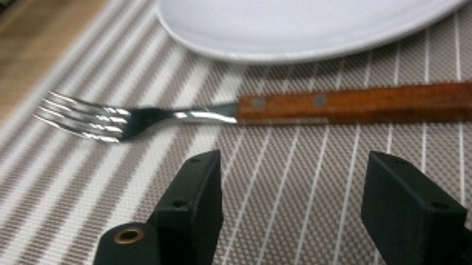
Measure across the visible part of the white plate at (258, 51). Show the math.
Physical size ≈ 14.6 cm
Edge pixels: (159, 20), (435, 20)
Size in the image = 435 - 159 = 276 px
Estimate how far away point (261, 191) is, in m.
0.134
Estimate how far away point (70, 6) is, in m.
0.290
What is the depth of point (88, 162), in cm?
16.9
